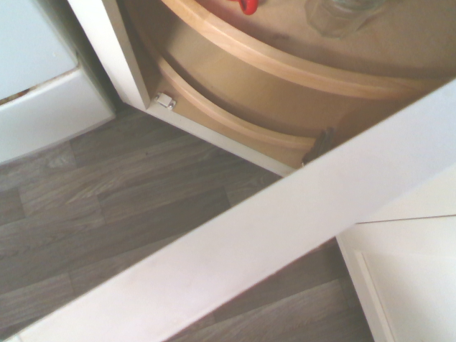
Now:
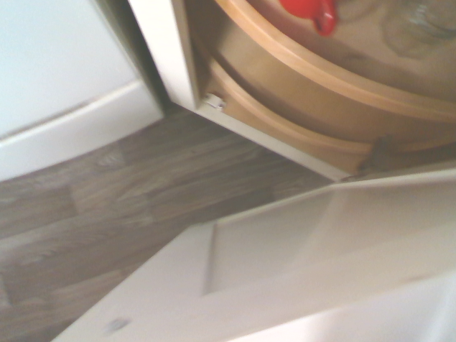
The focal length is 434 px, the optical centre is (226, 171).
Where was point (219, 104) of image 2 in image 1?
[169, 103]
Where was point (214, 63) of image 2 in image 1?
[162, 61]
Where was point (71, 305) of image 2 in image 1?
[18, 312]
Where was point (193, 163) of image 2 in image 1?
[146, 164]
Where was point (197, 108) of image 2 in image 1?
[147, 106]
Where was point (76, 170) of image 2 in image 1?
[25, 172]
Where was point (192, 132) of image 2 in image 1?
[144, 133]
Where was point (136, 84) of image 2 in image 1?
[77, 73]
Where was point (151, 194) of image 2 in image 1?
[103, 195]
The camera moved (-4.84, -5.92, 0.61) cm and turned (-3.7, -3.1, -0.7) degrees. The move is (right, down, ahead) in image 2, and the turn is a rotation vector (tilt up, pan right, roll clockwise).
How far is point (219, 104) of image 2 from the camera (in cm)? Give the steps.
Same point in image 1: (169, 103)
Lens distortion: small
Without the rotation = (169, 103) rotated by (3.7, 3.1, 0.7) degrees = (193, 74)
Parallax in y = 74 − 104 = -30 px
Pixels from centre = 74 − 171 = -97 px
Depth = (focal length × move down − pixels from centre × move ahead) / parallax = (434 × (-5.92) − (-97) × 0.61) / (-30) = (-2569.28 − (-59.17)) / (-30) = -2510.11 / (-30) = 83.7 cm
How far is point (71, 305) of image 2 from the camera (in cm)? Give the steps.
Same point in image 1: (18, 312)
Lens distortion: small
Without the rotation = (18, 312) rotated by (3.7, 3.1, 0.7) degrees = (48, 276)
Parallax in y = 276 − 305 = -29 px
Pixels from centre = 276 − 171 = 105 px
Depth = (focal length × move down − pixels from centre × move ahead) / parallax = (434 × (-5.92) − 105 × 0.61) / (-29) = (-2569.28 − 64.05) / (-29) = -2633.33 / (-29) = 90.8 cm
